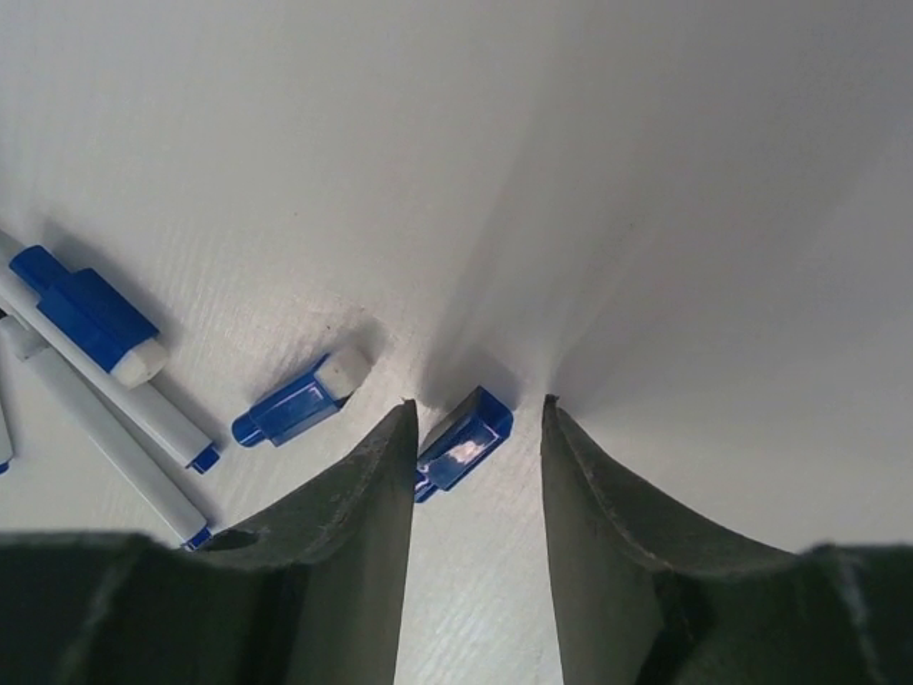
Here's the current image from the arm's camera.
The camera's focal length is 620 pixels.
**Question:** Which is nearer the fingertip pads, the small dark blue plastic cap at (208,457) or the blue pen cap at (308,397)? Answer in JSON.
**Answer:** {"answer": "blue pen cap"}

